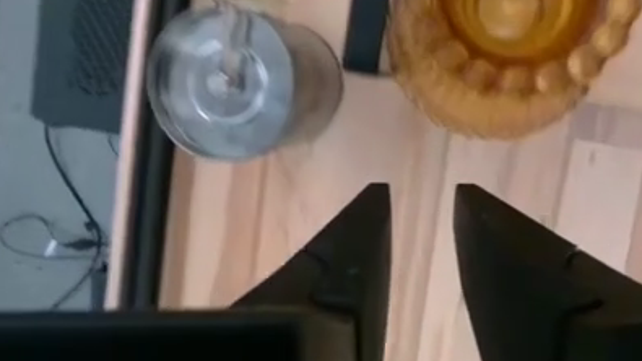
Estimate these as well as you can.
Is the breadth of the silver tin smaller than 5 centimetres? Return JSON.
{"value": false}
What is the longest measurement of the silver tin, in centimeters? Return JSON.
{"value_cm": 10.9}
